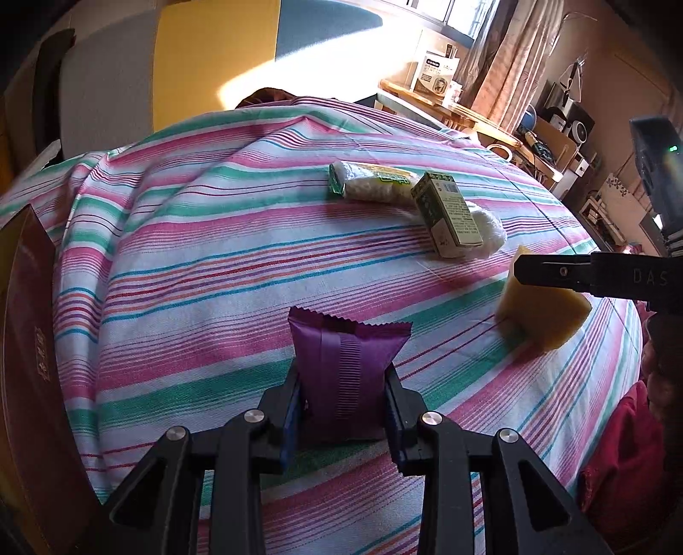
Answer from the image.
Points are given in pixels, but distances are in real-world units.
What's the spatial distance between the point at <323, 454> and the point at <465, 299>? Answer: 0.146 meters
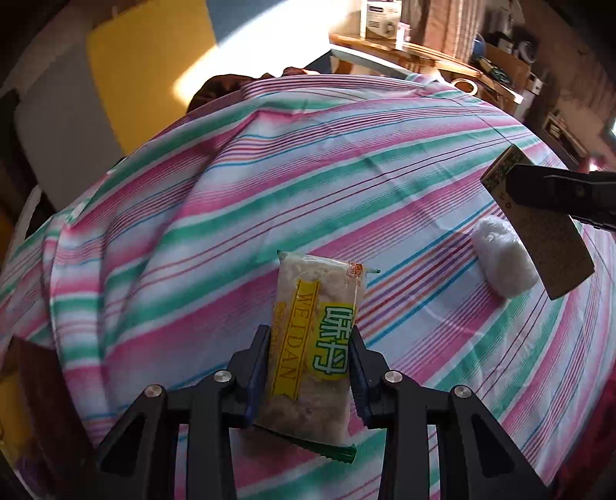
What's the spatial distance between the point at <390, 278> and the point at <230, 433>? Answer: 0.136 meters
